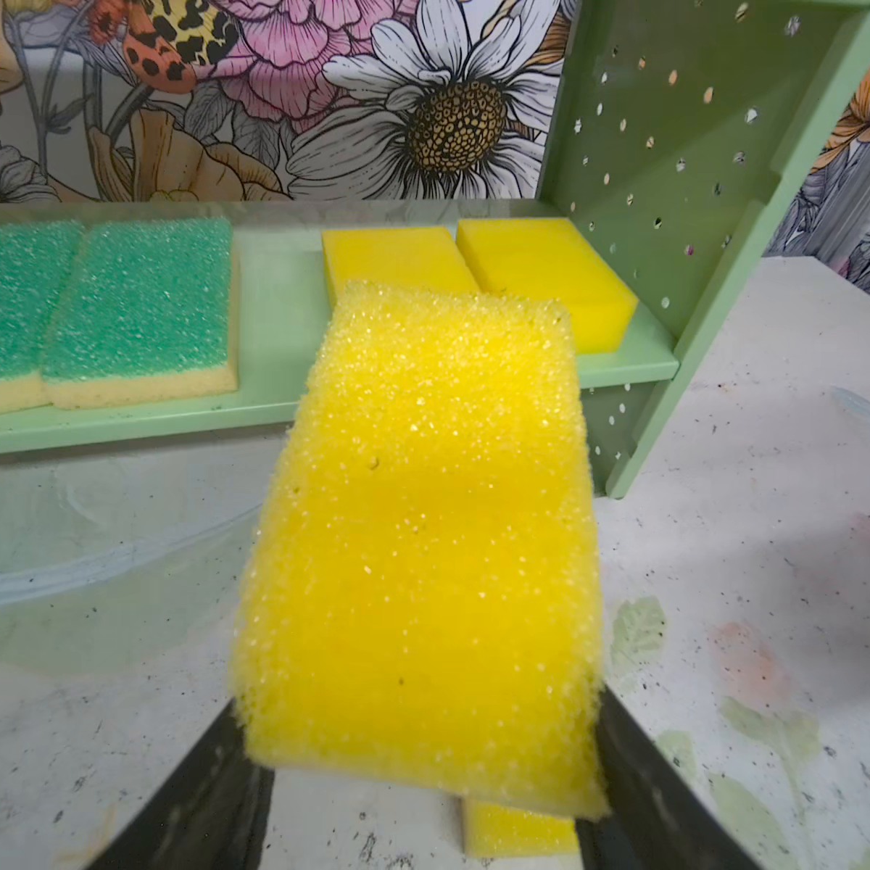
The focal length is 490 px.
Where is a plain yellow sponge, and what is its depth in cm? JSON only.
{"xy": [410, 258], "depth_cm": 25.0}
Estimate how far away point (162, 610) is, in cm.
27.5
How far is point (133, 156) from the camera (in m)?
0.451
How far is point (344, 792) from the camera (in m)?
0.227
